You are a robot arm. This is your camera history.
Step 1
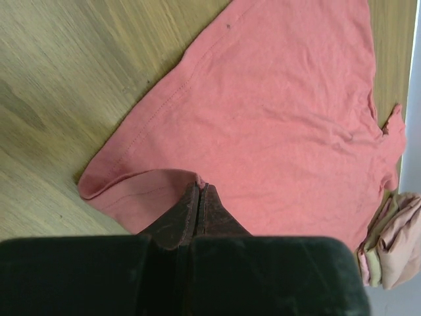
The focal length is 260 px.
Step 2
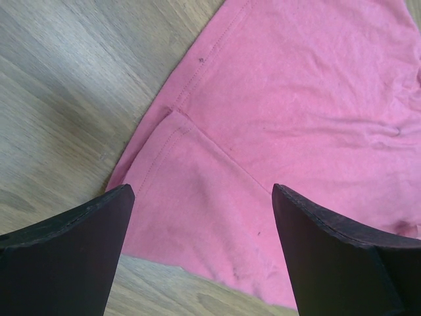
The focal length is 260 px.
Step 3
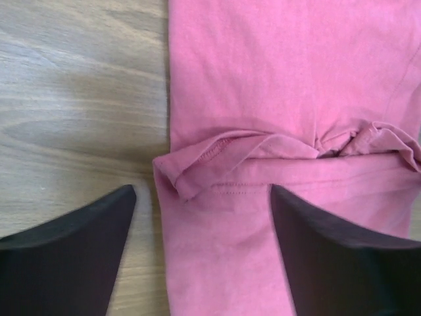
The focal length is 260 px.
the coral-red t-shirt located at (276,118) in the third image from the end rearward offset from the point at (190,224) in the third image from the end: 21 cm
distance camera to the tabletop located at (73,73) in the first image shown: 16 cm
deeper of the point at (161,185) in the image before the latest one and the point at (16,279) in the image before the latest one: the point at (161,185) in the image before the latest one
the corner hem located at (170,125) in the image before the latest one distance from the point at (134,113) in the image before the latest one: 3 cm
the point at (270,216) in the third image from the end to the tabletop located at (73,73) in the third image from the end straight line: 28 cm
